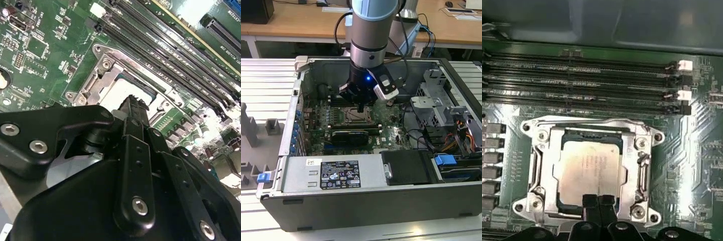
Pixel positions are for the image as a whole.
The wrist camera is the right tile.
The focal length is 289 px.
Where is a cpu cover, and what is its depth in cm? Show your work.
Pixel: (546, 167)
Edge pixels: (529, 169), (649, 174)
Size in pixels = sqrt((649 - 529)^2 + (174 - 169)^2) = 120 px
Real size ≈ 8.2 cm
Distance from the camera = focal length * real size / size in pixels = 289 * 8.2 / 120 = 19.7 cm
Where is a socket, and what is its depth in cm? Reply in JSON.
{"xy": [592, 167], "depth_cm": 19.4}
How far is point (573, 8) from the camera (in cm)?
15.8
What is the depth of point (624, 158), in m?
0.20
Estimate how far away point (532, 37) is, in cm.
21.1
